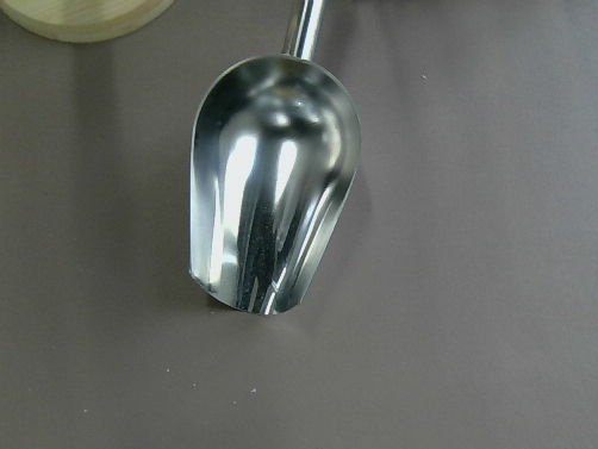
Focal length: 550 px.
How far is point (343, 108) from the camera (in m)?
0.326
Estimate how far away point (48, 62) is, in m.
0.364
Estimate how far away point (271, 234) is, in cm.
32.9
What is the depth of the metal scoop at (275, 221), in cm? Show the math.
Actual size ≈ 14.9 cm
Opposite edges: (275, 55), (275, 312)
Apparent size = 312 - 55 = 257 px
Distance = focal length * actual size / apparent size = 550 * 14.9 / 257 = 31.9 cm
